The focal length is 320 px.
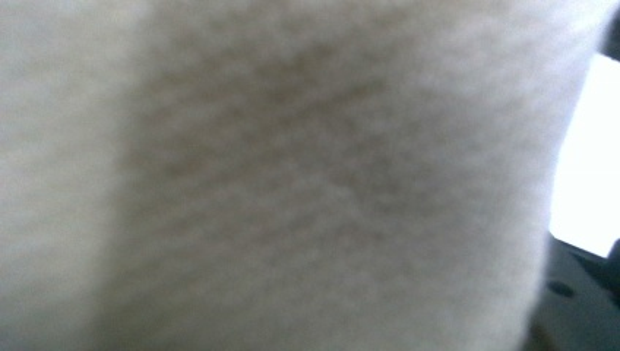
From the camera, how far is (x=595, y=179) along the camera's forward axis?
285 millimetres

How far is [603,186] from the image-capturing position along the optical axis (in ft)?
0.928

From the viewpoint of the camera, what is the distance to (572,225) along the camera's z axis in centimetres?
26.4

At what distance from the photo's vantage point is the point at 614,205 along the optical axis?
10.86 inches

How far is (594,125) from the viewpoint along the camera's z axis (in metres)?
0.311
